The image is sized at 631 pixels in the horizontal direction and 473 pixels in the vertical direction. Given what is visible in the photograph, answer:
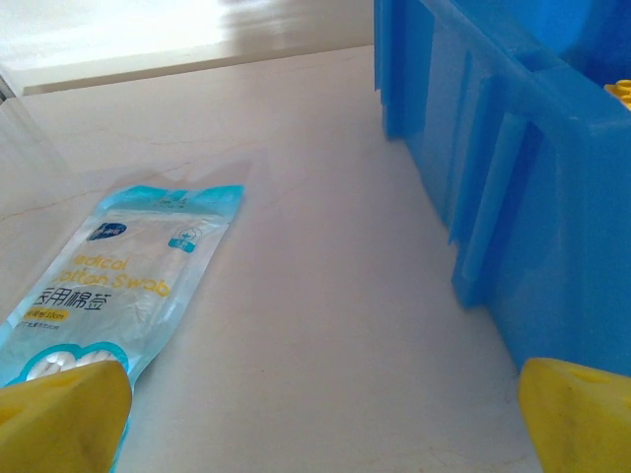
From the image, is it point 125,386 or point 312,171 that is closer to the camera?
point 125,386

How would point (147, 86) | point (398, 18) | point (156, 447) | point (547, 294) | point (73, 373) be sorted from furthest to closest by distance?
point (147, 86)
point (398, 18)
point (156, 447)
point (547, 294)
point (73, 373)

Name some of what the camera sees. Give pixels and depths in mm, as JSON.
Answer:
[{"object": "tray wall", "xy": [513, 197], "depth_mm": 124}]

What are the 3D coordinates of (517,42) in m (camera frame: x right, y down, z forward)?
(0.058, -0.056, 0.111)

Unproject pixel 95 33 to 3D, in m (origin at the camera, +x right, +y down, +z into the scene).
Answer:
(-0.218, -0.200, 0.378)

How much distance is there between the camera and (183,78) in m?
0.373

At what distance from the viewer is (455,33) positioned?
13.8 cm

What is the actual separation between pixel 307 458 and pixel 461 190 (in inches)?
4.58

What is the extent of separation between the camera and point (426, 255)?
200 millimetres

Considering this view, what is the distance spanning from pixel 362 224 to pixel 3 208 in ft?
0.811

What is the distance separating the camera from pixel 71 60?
0.395 meters

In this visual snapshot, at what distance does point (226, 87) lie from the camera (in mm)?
351

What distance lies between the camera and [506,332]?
15.8cm

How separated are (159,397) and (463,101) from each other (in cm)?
17.4

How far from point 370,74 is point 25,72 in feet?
1.169

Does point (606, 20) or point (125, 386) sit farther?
point (606, 20)

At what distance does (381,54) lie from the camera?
0.231 meters

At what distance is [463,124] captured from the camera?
6.03 inches
